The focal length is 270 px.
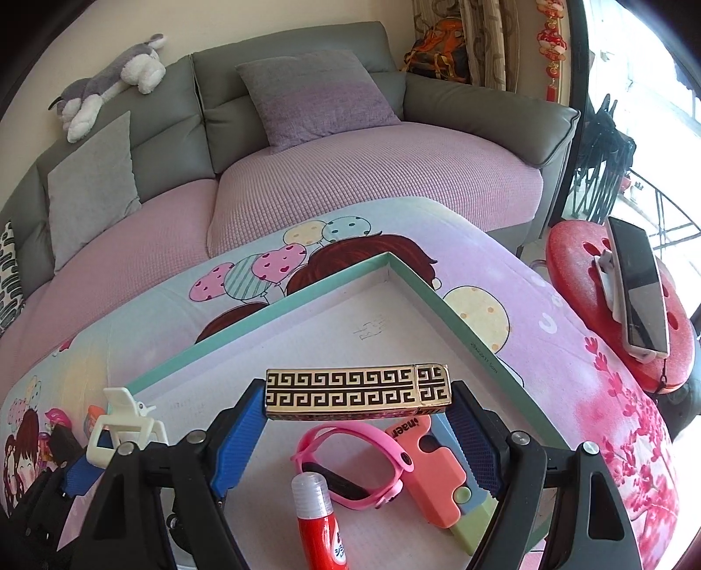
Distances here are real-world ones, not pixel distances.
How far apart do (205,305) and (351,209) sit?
220mm

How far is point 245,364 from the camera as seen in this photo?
20.2cm

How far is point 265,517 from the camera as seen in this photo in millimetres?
128

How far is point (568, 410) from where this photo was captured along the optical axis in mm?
140

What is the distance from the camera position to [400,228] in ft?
0.977

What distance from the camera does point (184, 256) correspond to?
38.0 centimetres

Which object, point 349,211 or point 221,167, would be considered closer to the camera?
point 349,211

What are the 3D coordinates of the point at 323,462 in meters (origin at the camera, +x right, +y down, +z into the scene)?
(-0.020, 0.097, 0.151)

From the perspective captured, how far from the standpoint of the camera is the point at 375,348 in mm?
200

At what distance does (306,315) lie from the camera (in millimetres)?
219

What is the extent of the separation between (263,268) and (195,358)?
0.419ft

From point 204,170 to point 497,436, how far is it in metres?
0.962

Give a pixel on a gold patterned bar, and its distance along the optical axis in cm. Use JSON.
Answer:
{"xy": [357, 389], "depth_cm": 10.8}

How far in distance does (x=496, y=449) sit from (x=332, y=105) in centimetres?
82.8

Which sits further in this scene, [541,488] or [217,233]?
[217,233]

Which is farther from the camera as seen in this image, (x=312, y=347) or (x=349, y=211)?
(x=349, y=211)

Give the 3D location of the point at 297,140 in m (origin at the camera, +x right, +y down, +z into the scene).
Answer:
(-0.156, -0.454, 0.607)

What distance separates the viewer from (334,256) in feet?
0.904

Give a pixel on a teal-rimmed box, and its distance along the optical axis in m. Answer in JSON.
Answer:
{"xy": [280, 307], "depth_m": 0.203}
